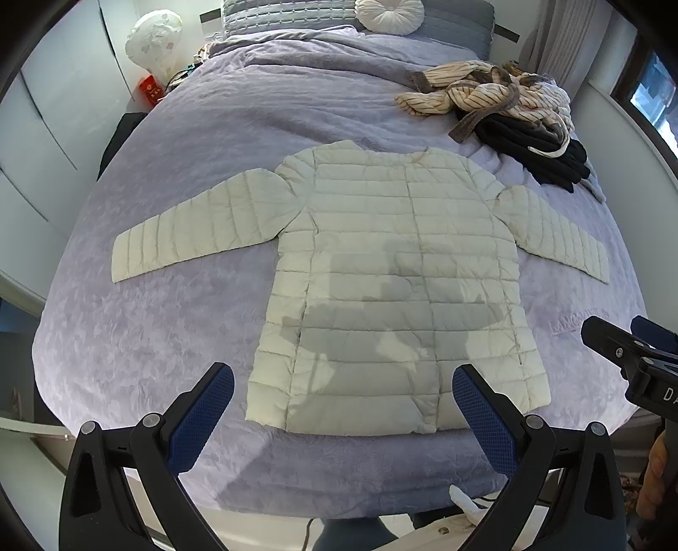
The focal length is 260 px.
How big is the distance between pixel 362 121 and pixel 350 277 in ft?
1.570

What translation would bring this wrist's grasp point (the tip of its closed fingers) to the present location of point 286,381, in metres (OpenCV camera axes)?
(-0.066, 0.076, 0.166)

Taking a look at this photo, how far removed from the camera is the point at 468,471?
257mm

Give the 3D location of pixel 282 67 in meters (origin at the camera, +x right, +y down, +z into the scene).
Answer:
(-0.243, -0.918, 0.775)

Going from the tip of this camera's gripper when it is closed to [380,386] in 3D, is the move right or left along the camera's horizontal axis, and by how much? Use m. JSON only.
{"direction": "right", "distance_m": 0.047}

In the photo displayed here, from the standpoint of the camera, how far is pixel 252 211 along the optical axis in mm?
422

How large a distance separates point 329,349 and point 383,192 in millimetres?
296

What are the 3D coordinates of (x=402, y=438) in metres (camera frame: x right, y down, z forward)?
(0.074, 0.180, 0.274)

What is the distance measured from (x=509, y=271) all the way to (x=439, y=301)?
158 mm

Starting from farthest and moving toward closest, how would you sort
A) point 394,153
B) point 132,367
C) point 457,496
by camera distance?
point 394,153 → point 132,367 → point 457,496

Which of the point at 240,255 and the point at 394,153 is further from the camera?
the point at 394,153

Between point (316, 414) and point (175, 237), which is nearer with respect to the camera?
point (316, 414)

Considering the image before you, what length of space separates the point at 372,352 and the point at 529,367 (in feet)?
0.815

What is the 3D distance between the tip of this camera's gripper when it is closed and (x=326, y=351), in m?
0.192

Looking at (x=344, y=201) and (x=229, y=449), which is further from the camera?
(x=344, y=201)

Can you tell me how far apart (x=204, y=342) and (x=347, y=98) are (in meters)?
0.765

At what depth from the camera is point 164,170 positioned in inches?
19.83

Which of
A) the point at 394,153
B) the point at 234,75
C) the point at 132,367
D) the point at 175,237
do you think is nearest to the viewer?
the point at 132,367

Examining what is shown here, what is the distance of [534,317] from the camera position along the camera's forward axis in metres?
0.373

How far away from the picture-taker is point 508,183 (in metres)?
0.485

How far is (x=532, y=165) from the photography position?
0.508 m

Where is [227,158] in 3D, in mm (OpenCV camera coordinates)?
(-265, -304, 514)

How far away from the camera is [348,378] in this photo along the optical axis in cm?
30.1

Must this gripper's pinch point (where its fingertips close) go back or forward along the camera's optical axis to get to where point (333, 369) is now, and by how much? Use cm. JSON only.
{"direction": "forward", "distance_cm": 17.6}

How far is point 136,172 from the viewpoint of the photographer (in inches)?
19.87

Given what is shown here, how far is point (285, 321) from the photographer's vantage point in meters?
0.338

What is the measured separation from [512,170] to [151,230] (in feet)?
2.743
